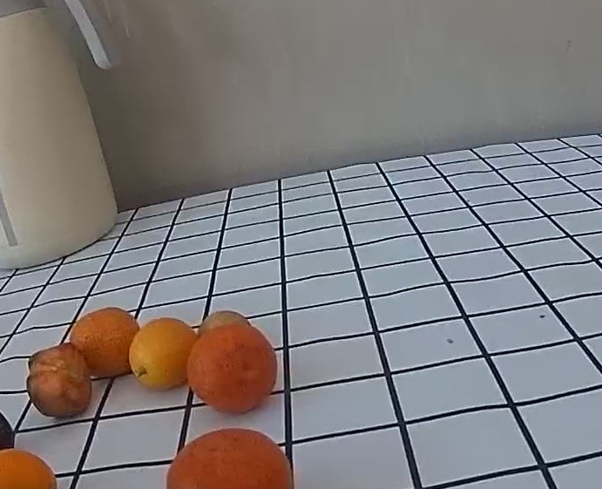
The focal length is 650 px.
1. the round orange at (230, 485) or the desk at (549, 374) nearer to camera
Closer: the round orange
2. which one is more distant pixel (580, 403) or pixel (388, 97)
I think pixel (388, 97).
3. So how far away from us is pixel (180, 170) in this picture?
Approximately 64.8 centimetres.
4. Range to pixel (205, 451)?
20.7 centimetres.
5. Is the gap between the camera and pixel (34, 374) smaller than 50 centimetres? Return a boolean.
true
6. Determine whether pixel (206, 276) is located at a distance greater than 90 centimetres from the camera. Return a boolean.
false
